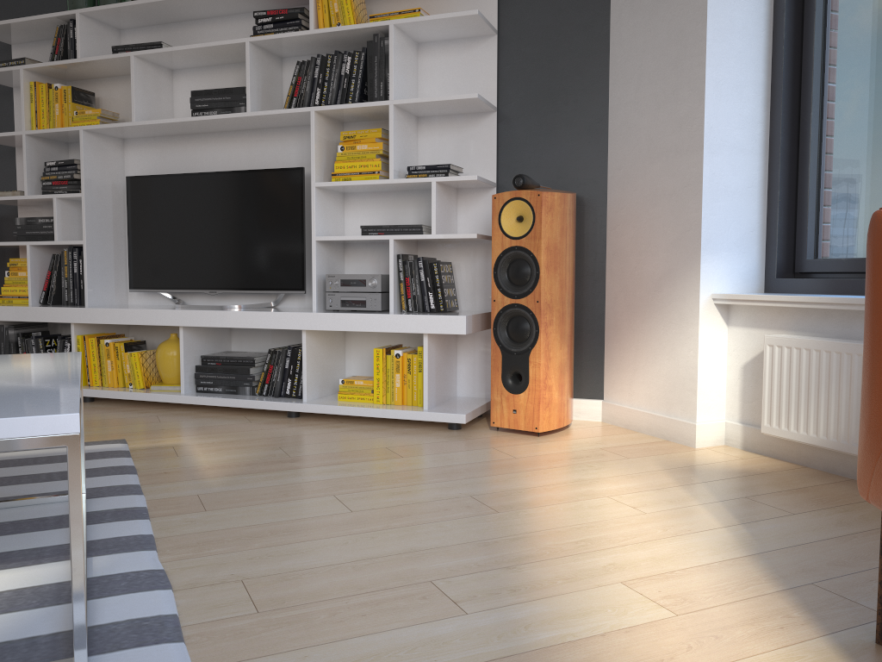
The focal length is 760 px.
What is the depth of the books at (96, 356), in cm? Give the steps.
Opposite edges: (100, 333), (100, 387)
Actual size ≈ 29.1 cm
Apparent size = 387 - 333 = 54 px
Depth = focal length × actual size / apparent size = 760 × 29.1 / 54 = 409.6 cm
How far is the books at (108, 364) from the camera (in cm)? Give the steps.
Opposite edges: (112, 335), (107, 386)
Actual size ≈ 27.4 cm
Apparent size = √((112 - 107)² + (386 - 335)²) = 51 px
Depth = focal length × actual size / apparent size = 760 × 27.4 / 51 = 408.3 cm
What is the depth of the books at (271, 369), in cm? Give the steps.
Opposite edges: (279, 347), (266, 396)
Actual size ≈ 25.3 cm
Apparent size = √((279 - 266)² + (396 - 347)²) = 51 px
Depth = focal length × actual size / apparent size = 760 × 25.3 / 51 = 377.0 cm
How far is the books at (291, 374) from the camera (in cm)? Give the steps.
Opposite edges: (295, 345), (288, 397)
Actual size ≈ 25.9 cm
Apparent size = √((295 - 288)² + (397 - 345)²) = 52 px
Depth = focal length × actual size / apparent size = 760 × 25.9 / 52 = 378.5 cm
